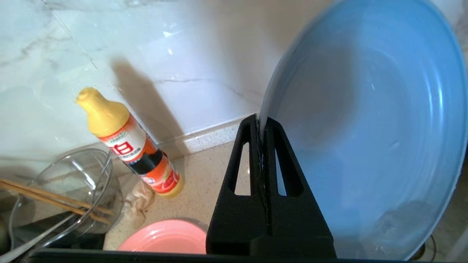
From the camera's view, does the light blue plate near x=365, y=128 sit to the right or to the left of the sauce bottle near x=128, y=142?
right
The pink plate near x=165, y=237 is the destination. Which way should the light blue plate near x=365, y=128 be pushed: left or right?
left
Is the sauce bottle near x=128, y=142 less than 2 cm in width?
no
Moving the light blue plate near x=365, y=128 so it sits at the pink plate near x=165, y=237: farther from the camera, or closer to the camera?
farther
Which way does the sauce bottle near x=128, y=142 need to move relative to the camera to reach the light blue plate near x=365, y=128, farther or closer?
closer
The sauce bottle near x=128, y=142 doesn't move. Which direction in the frame, up or down, does the pink plate near x=165, y=237 have to travel to reach it?
up
To reach the light blue plate near x=365, y=128, which vertical direction in the picture must the pink plate near x=165, y=237 travel?
up
